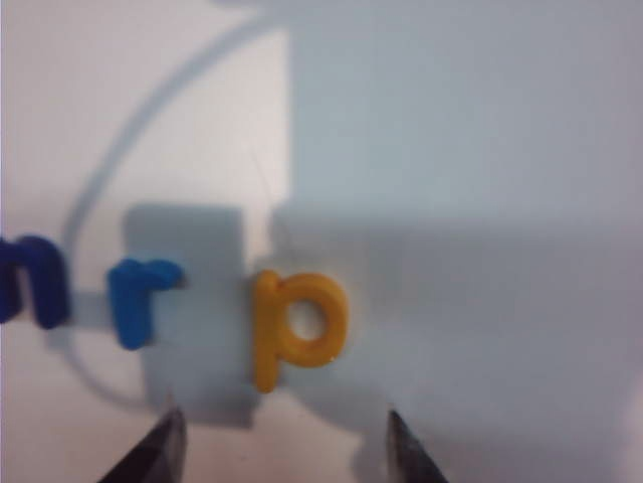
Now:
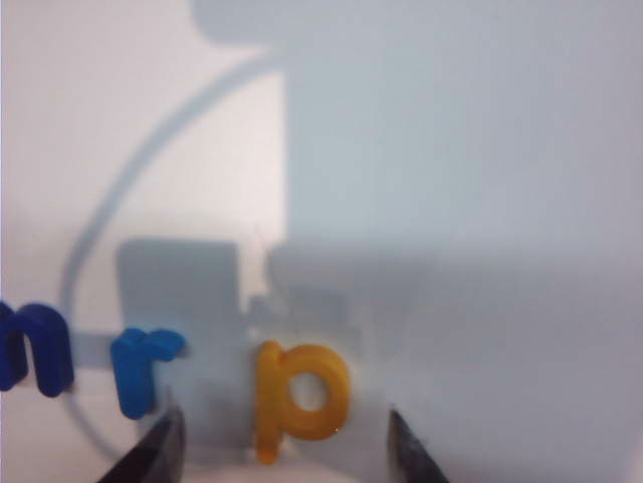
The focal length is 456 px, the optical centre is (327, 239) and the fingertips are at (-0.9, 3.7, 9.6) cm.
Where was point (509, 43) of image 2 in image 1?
out of view
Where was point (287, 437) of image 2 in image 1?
[285, 364]
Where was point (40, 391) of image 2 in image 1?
[36, 325]
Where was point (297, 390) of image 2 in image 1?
[294, 318]
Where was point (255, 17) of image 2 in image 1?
out of view
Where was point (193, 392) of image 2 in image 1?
[191, 322]
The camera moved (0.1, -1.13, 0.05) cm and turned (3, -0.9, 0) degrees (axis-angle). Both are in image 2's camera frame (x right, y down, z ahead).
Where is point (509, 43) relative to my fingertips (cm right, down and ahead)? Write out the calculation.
Match in image 1: out of view, so can't triangulate
Estimated depth ≈ 8.6 cm
Right of the camera = (x − centre x) × depth ÷ focal length = (509 − 327) × 8.6 ÷ 456 = 3.4 cm
Down from the camera = (y − centre y) × depth ÷ focal length = (43 − 239) × 8.6 ÷ 456 = -3.7 cm
From the fingertips = (right, down, depth) − fingertips = (3.4, -3.7, 8.6) − (-0.9, 3.7, 9.6) = (4.3, -7.4, -1.0) cm
Between the fingers? no
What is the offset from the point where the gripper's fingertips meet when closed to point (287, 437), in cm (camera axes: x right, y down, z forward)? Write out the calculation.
Match in image 1: (285, 364)
Lens distortion: small
With the camera's turn undone = (285, 364) rotated by (-3, 0.9, 0) degrees = (292, 390)
Shift in y = 390 − 437 = -47 px
Pixels from centre = 390 − 239 = 151 px
Depth = (focal length × move down − pixels from centre × move ahead) ÷ shift = (456 × (-1.13) − 151 × 0.05) ÷ (-47) = (-515.28 − 7.55) ÷ (-47) = -522.83 ÷ (-47) = 11.1 cm
Right of the camera = (x − centre x) × depth ÷ focal length = (287 − 327) × 11.1 ÷ 456 = -1.0 cm
Down from the camera = (y − centre y) × depth ÷ focal length = (437 − 239) × 11.1 ÷ 456 = 4.8 cm
From the fingertips = (right, down, depth) − fingertips = (-1.0, 4.8, 11.1) − (-0.9, 3.7, 9.6) = (-0.1, 1.1, 1.5) cm
Between the fingers? maybe
